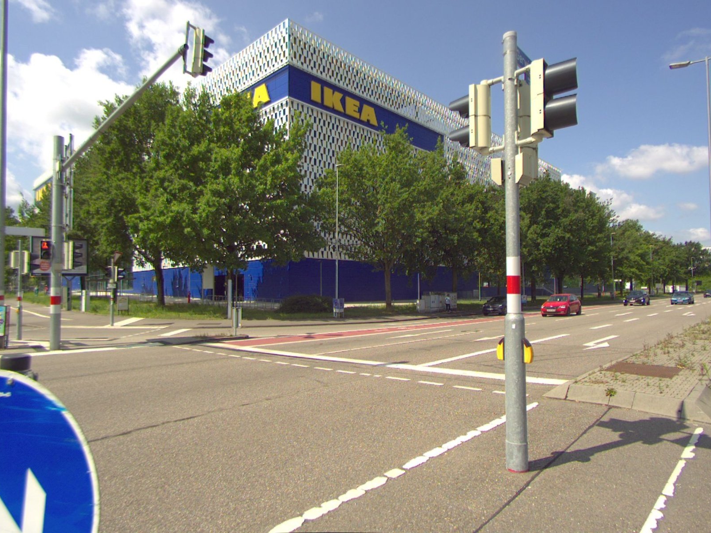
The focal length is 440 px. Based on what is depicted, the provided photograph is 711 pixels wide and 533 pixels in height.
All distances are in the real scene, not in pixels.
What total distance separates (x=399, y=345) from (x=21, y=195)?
5582 centimetres

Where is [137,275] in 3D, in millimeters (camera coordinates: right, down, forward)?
(-36545, 1436, 71549)

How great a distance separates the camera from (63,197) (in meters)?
12.8

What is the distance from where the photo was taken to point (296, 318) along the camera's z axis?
24894 millimetres

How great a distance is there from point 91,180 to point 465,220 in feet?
95.4

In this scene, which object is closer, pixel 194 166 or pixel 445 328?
pixel 445 328

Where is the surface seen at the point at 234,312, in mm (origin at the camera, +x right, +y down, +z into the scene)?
(-4667, 1735, 16693)

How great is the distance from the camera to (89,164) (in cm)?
3957

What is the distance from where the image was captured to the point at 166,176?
2852 cm

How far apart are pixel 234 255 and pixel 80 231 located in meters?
22.3

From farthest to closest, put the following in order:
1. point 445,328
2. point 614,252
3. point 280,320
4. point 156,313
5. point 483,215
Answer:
1. point 614,252
2. point 483,215
3. point 156,313
4. point 280,320
5. point 445,328

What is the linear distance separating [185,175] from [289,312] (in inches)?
431

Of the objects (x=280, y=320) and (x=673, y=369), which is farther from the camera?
(x=280, y=320)

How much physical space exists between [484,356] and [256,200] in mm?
20332

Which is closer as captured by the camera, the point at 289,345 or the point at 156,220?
the point at 289,345

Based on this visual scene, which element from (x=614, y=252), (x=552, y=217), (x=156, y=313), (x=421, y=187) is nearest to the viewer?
(x=156, y=313)

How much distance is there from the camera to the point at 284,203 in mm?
28034

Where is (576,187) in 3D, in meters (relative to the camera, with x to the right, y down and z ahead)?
(29.75, -10.29, 60.79)

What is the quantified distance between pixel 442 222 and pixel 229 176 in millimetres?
20837

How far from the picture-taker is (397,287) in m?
59.5

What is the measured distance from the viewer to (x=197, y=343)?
1313 centimetres

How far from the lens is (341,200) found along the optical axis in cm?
3186

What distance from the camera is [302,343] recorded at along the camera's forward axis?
13.4 meters
